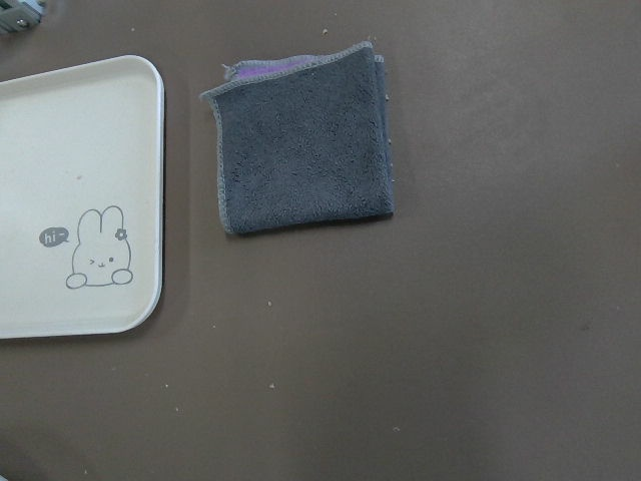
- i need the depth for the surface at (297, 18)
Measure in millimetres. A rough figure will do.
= 361
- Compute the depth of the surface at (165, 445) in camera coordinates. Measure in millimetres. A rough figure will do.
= 327
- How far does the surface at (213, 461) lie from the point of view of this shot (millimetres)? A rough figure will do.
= 317
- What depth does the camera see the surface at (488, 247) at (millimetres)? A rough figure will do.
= 298
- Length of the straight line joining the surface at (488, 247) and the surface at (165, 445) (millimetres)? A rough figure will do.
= 260
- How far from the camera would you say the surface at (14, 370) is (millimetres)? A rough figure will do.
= 367
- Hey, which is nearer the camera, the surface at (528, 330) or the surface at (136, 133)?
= surface at (528, 330)
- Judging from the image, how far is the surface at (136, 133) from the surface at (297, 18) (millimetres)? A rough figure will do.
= 158
